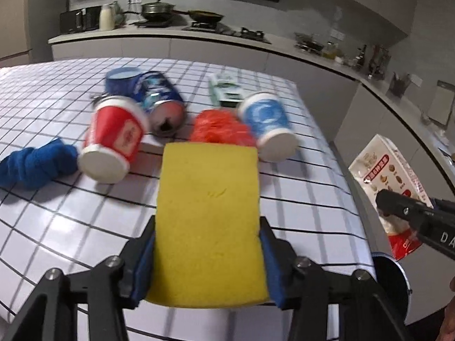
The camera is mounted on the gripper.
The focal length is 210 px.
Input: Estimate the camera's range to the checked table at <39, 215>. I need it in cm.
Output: around 16.8 centimetres
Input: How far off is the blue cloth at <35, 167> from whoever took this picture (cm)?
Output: around 17.5 centimetres
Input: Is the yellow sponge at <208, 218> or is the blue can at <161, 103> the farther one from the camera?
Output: the blue can
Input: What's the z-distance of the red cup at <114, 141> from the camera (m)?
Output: around 0.196 metres
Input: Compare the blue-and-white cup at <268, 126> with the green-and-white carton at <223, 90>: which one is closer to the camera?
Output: the blue-and-white cup
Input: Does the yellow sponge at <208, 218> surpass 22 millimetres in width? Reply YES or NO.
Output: YES
